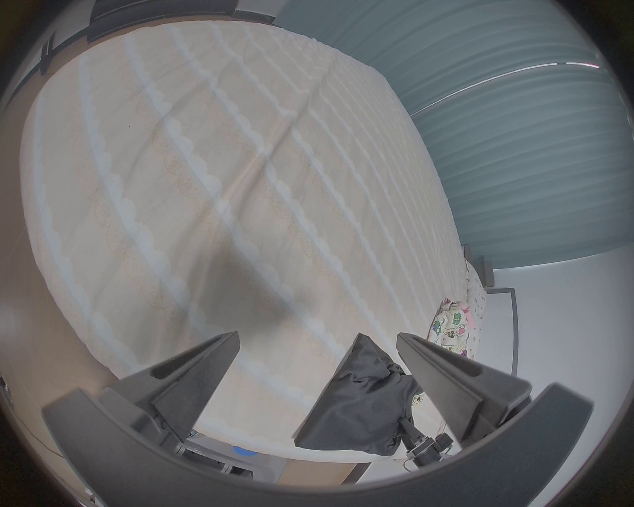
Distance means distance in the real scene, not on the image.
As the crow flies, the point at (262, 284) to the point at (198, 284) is 0.059 m.
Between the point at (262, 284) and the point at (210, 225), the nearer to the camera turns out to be the point at (210, 225).
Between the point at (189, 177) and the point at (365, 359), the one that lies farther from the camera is the point at (365, 359).
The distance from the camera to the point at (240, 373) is 0.133 m.
